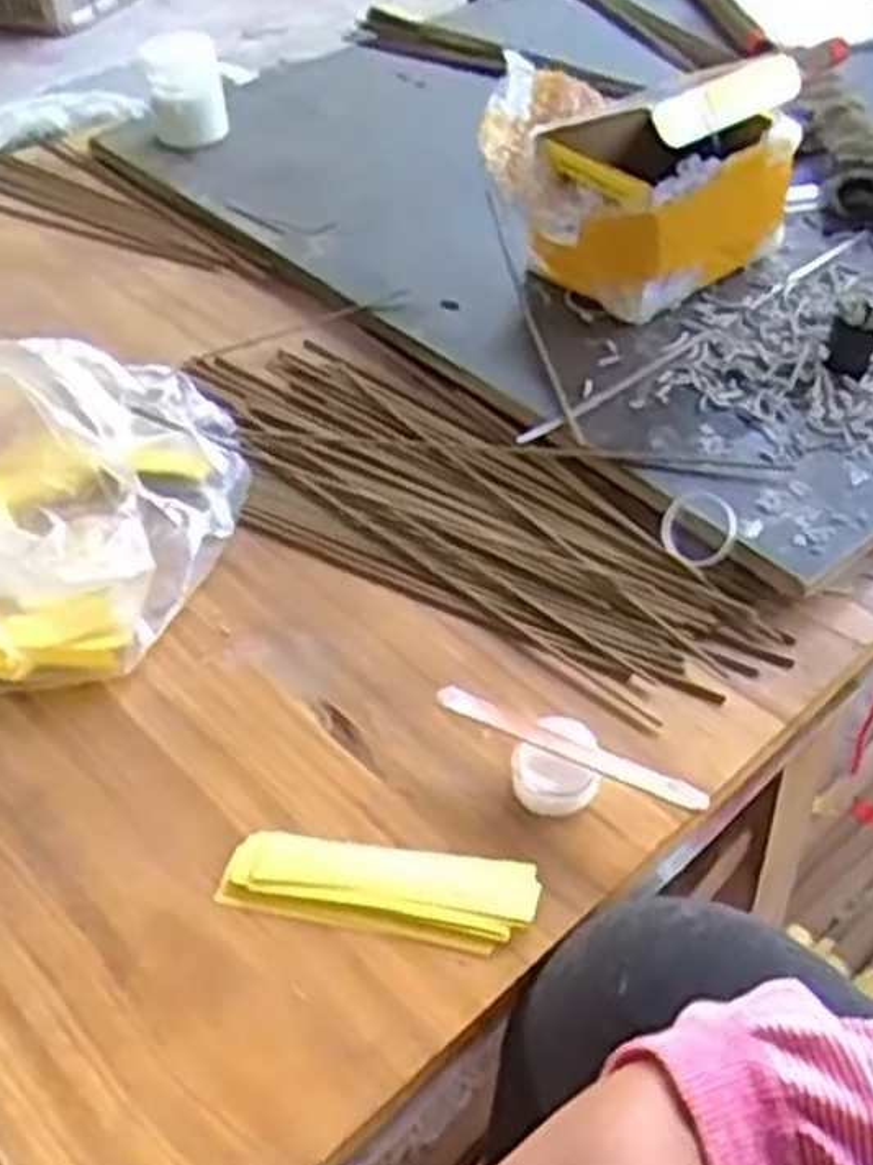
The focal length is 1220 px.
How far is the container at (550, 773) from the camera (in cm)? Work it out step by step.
Opposite edges: (556, 715), (555, 818)
Physical span: about 4.4 cm
Span in pixels = sqrt((556 - 555)^2 + (818 - 715)^2) = 103 px
Distance from the camera = focal length * physical span / span in pixels = 1220 * 4.4 / 103 = 52.1 cm
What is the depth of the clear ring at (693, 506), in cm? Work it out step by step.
Opposite edges: (698, 490), (698, 572)
Physical span: about 4.2 cm
Span in pixels = 572 - 490 = 82 px
Distance from the camera = focal length * physical span / span in pixels = 1220 * 4.2 / 82 = 62.5 cm
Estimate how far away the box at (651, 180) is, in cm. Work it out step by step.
Opposite edges: (482, 138), (802, 138)
Physical span: about 20.5 cm
Span in pixels = 802 - 482 = 320 px
Distance from the camera = focal length * physical span / span in pixels = 1220 * 20.5 / 320 = 78.2 cm
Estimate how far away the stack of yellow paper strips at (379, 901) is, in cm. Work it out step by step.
Opposite edges: (222, 872), (535, 913)
Physical span: about 12.6 cm
Span in pixels = sqrt((535 - 222)^2 + (913 - 872)^2) = 316 px
Distance from the camera = focal length * physical span / span in pixels = 1220 * 12.6 / 316 = 48.6 cm
